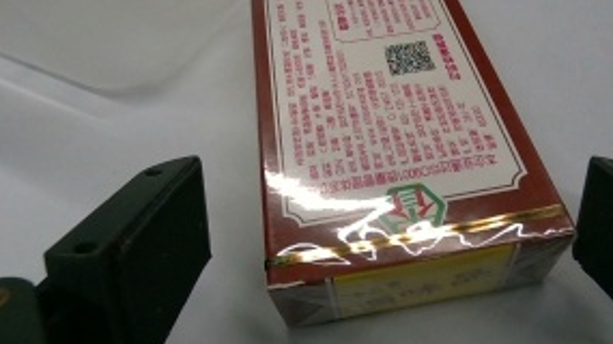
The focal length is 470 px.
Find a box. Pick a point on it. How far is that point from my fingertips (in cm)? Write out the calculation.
Where the fingertips would meet: at (386, 190), depth ≈ 11.2 cm
Box: at (383, 110), depth ≈ 10.8 cm
Forward = object depth - fingertip depth = 10.8 - 11.2 = -0.4 cm
Right of the fingertips ≈ -0.1 cm
Down from the fingertips ≈ -1.9 cm
Straight-line distance = √(forward² + right² + down²) = √((-0.4)² + (-0.1)² + (-1.9)²) = 1.9 cm
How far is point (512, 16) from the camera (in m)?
0.162
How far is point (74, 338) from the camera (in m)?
0.063
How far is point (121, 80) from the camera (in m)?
0.150
